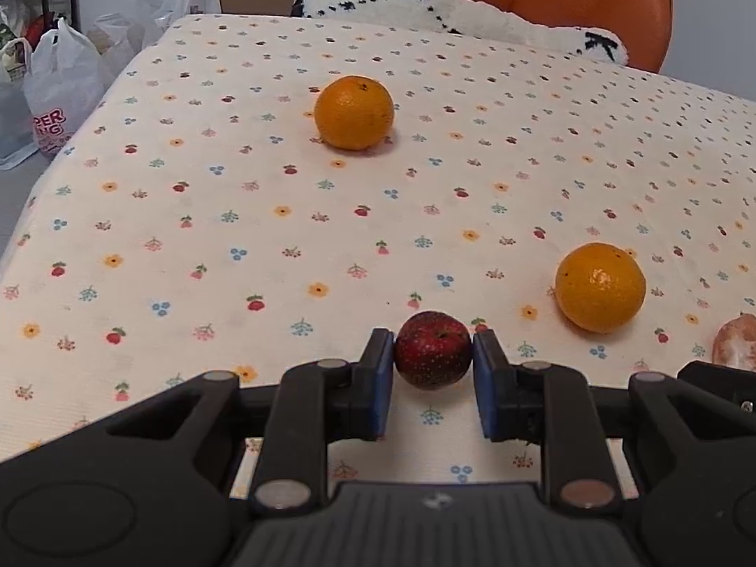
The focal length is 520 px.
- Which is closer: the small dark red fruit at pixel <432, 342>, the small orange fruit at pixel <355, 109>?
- the small dark red fruit
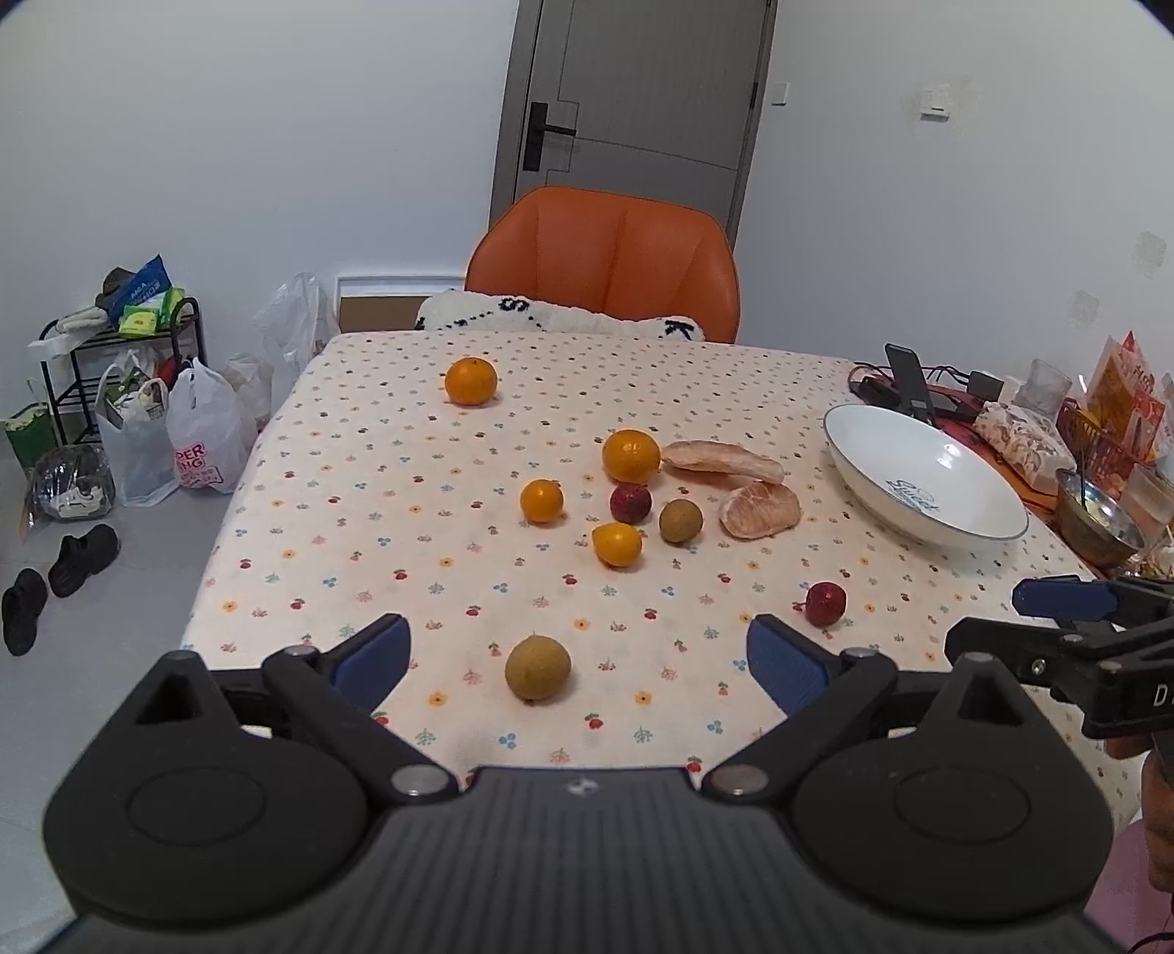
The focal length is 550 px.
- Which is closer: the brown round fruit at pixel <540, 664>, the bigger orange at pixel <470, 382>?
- the brown round fruit
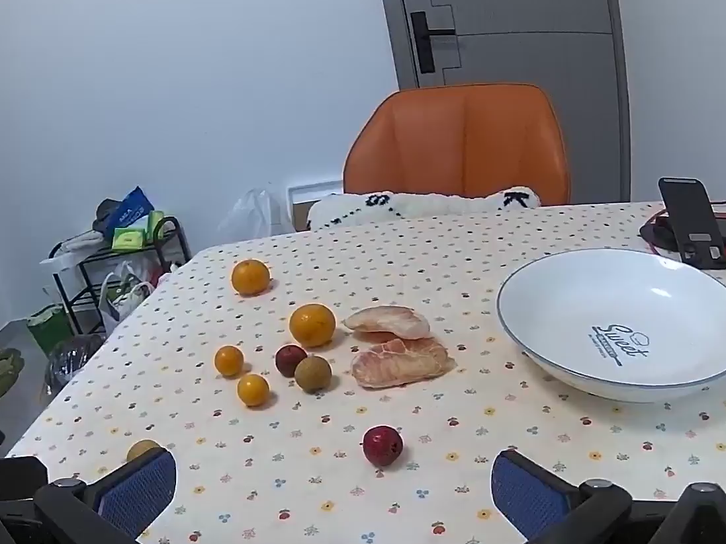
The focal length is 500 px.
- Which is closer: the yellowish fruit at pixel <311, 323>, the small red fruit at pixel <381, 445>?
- the small red fruit
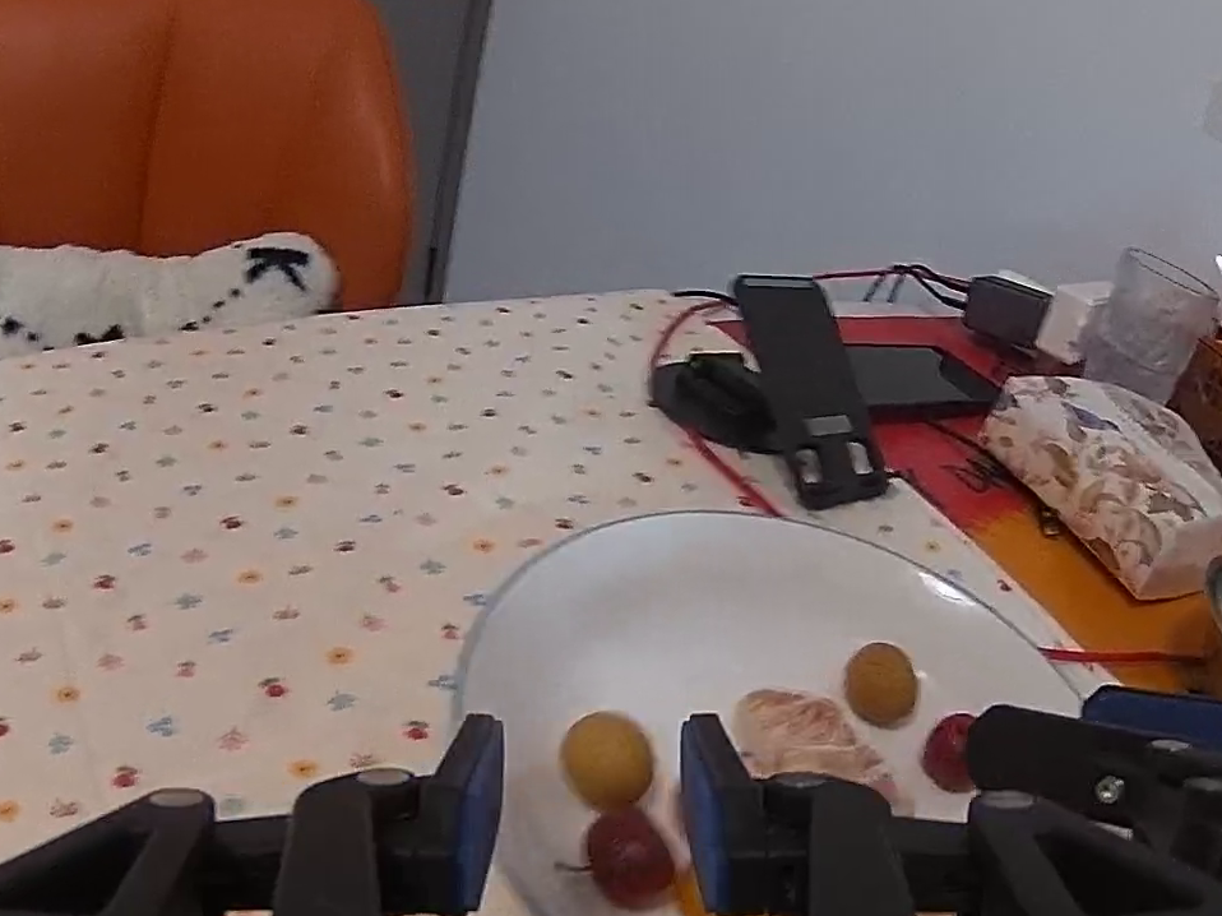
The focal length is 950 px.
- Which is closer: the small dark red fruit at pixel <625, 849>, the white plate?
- the small dark red fruit
